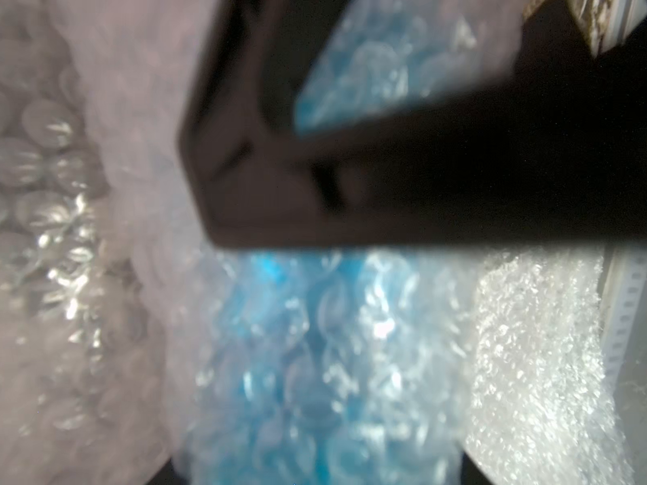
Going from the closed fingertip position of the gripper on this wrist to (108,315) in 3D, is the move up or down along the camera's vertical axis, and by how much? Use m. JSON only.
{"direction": "up", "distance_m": 0.030}

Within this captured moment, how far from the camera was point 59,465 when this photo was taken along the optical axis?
80 mm

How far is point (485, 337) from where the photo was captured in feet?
0.502

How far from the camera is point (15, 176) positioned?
6.6cm

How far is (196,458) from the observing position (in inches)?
2.38

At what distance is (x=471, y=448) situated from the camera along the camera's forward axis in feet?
0.546

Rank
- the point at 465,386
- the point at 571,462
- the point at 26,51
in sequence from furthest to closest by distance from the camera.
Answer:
the point at 571,462
the point at 465,386
the point at 26,51

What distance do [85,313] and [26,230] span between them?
0.025 metres

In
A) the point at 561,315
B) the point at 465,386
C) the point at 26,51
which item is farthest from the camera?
the point at 561,315

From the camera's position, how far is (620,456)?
27.5 centimetres

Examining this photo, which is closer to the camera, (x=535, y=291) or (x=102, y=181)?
(x=102, y=181)

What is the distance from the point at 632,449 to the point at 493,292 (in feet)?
1.042

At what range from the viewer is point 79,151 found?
70 millimetres

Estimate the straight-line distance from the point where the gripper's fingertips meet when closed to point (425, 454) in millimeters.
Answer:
40

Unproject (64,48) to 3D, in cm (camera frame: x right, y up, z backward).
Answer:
(-6.4, 4.5, -6.6)

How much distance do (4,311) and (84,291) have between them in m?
0.017

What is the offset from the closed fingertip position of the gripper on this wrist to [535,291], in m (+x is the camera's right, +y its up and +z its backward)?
(0.130, 0.022, -0.072)

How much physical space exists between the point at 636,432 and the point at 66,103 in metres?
0.489

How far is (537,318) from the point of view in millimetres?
173

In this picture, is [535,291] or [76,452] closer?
[76,452]

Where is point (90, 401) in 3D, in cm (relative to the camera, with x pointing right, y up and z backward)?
(-7.0, -4.5, -8.0)

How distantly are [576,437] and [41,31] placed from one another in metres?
0.375

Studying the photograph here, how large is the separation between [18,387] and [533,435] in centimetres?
28.1

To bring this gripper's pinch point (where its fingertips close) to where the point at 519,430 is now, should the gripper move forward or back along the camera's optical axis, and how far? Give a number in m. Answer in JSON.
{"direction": "forward", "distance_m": 0.092}

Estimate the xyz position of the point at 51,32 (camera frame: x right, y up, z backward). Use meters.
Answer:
(-0.065, 0.047, -0.064)

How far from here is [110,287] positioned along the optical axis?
0.078m

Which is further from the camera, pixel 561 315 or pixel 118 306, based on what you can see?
pixel 561 315
